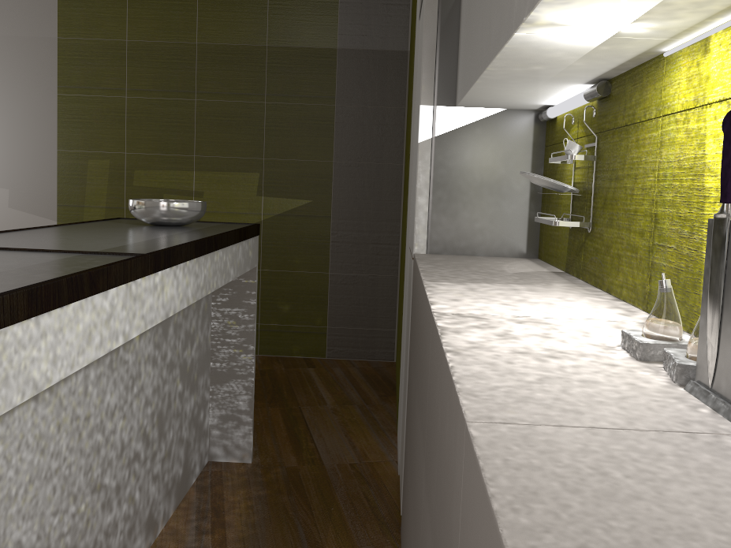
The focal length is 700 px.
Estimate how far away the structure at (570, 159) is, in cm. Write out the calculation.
Opposite edges: (588, 103), (567, 227)
Real size ≈ 36.3 cm
Size in the image = sqrt((588 - 567)^2 + (227 - 103)^2) = 126 px
Distance from the camera = focal length * real size / size in the image = 700 * 36.3 / 126 = 201.7 cm
